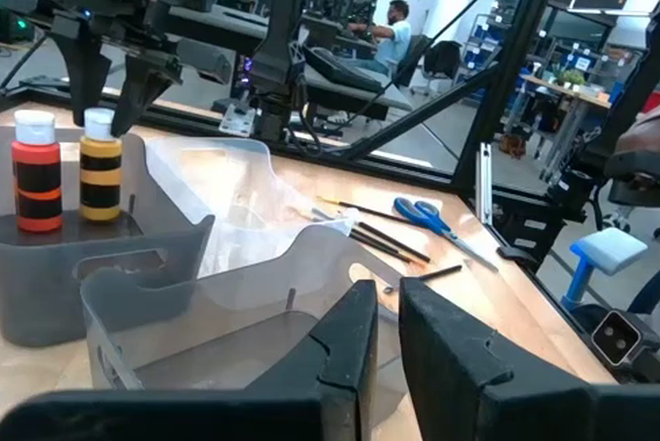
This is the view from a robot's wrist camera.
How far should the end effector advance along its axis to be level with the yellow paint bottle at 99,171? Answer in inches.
~11.7in
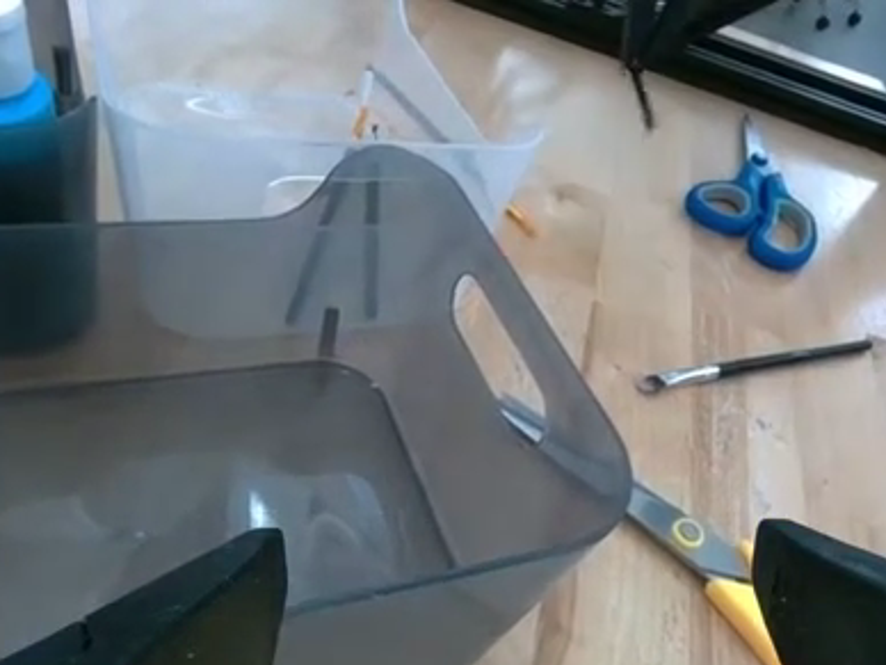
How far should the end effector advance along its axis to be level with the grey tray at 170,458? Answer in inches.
~4.6in
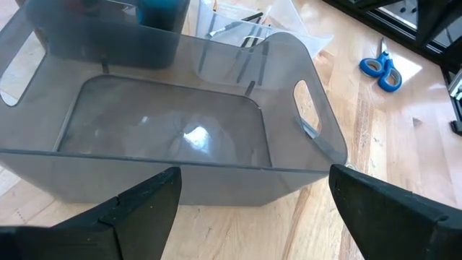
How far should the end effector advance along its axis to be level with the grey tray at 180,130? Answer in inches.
~4.4in
